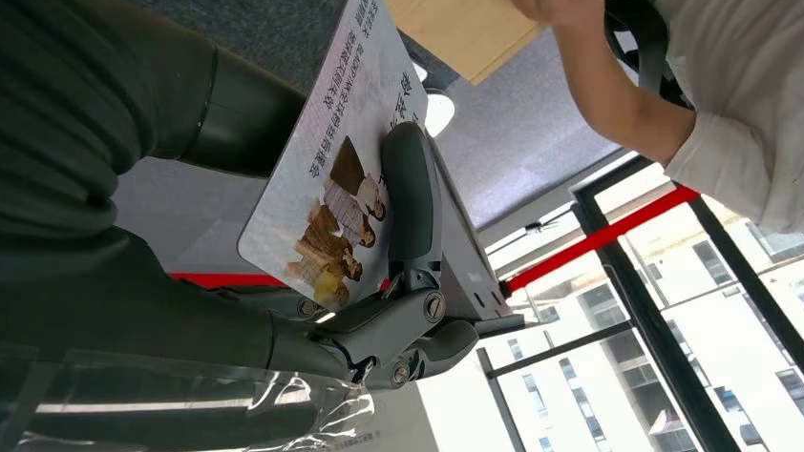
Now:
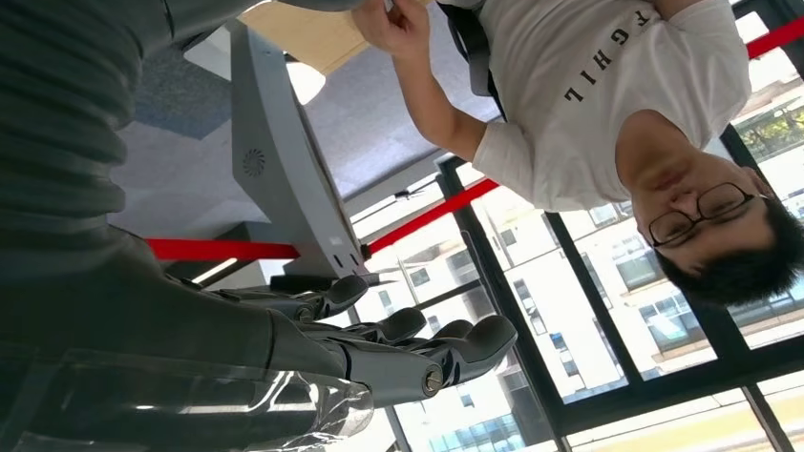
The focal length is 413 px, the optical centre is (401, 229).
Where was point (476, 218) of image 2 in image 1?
[621, 250]
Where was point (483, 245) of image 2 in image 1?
[633, 281]
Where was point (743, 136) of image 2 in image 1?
out of view
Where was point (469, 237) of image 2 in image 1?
[613, 273]
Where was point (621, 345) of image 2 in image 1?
out of view
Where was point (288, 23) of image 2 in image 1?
[443, 20]
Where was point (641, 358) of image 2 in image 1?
out of view
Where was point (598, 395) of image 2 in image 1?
out of view
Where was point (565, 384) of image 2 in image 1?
out of view
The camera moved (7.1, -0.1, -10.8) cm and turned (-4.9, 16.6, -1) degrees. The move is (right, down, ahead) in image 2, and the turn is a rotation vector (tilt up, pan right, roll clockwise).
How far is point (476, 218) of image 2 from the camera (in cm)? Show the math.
In image 1: (621, 250)
Lens distortion: small
Without the rotation = (621, 250) rotated by (4.9, -16.6, 1) degrees = (484, 217)
Disparity in x = 484 - 476 = 8 px, too small to triangulate
Estimated depth ~ 372.8 cm
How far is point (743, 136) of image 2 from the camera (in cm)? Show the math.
In image 1: out of view, so can't triangulate
Estimated depth ~ 296.5 cm
